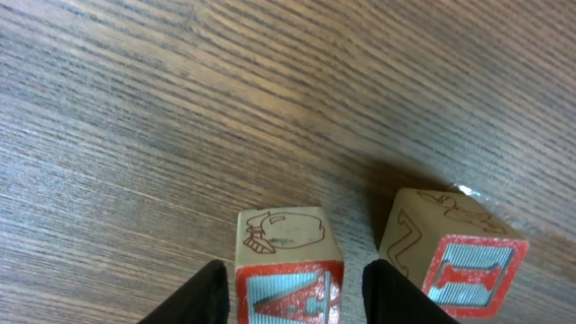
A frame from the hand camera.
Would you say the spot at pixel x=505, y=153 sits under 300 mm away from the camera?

Yep.

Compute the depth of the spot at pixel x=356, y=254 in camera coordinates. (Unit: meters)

Its depth is about 0.126 m.

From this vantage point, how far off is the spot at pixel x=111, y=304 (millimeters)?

Estimated at 123 mm.

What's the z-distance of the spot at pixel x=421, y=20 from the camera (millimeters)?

Maybe 99 mm.

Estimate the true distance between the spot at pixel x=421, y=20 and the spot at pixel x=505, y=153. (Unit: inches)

~2.3 in

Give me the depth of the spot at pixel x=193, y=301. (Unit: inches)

Estimated at 2.7 in.

